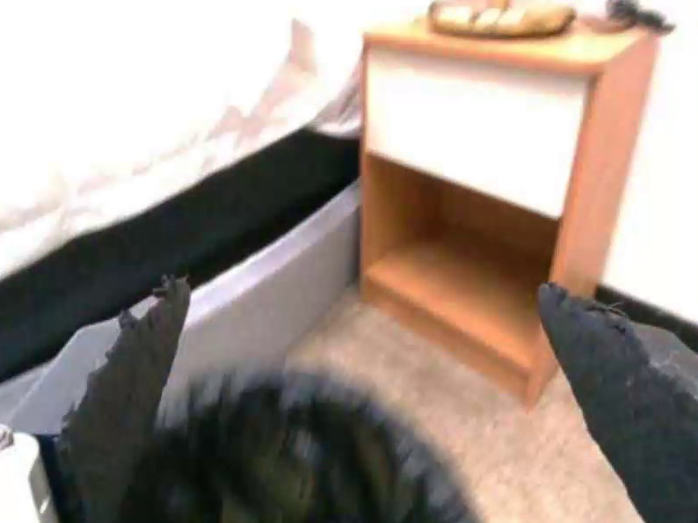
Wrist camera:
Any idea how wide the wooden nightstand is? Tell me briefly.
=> Edge to edge, the wooden nightstand spans 47.7 centimeters.
